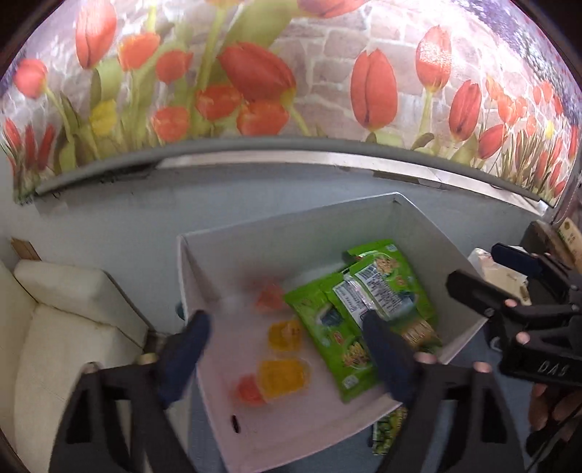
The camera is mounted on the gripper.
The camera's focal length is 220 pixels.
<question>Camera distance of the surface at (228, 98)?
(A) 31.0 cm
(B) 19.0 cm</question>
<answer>(B) 19.0 cm</answer>
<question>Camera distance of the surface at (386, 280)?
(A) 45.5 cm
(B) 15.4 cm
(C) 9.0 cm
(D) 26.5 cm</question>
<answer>(D) 26.5 cm</answer>
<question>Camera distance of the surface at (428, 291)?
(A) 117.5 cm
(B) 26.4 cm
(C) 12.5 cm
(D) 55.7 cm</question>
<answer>(B) 26.4 cm</answer>
